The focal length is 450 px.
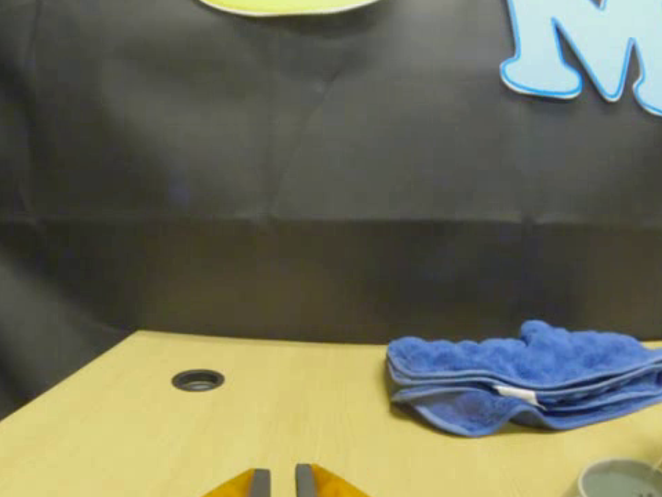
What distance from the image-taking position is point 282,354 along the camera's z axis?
0.56 m

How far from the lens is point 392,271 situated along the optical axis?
56.8 centimetres

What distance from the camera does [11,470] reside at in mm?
227

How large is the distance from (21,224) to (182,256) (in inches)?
10.30

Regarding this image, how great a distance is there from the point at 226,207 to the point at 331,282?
17.5cm

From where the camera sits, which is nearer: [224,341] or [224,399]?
[224,399]

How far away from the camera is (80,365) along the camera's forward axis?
1.966ft

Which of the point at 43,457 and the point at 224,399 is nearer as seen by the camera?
the point at 43,457

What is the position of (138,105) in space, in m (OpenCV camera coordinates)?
(-0.246, -0.219, 0.513)

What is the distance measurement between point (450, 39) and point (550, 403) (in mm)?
513

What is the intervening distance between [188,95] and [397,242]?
1.130ft

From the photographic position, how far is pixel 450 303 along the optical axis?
0.57 meters

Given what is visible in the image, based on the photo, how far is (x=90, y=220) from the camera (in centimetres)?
54.6

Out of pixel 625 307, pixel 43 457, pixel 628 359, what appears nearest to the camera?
pixel 43 457

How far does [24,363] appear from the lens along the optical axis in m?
0.56

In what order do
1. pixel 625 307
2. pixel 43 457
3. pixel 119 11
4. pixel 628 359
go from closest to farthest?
pixel 43 457
pixel 628 359
pixel 119 11
pixel 625 307

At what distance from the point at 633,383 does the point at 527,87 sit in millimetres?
434

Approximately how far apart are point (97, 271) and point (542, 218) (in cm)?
62.6

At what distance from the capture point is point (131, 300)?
1.955 feet

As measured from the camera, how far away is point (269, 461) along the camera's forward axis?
302mm

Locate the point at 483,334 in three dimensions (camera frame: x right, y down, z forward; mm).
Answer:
(214, 132, 578)

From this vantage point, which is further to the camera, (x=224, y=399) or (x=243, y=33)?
(x=243, y=33)

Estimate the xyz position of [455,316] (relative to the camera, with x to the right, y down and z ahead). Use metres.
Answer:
(0.172, 0.103, 0.578)
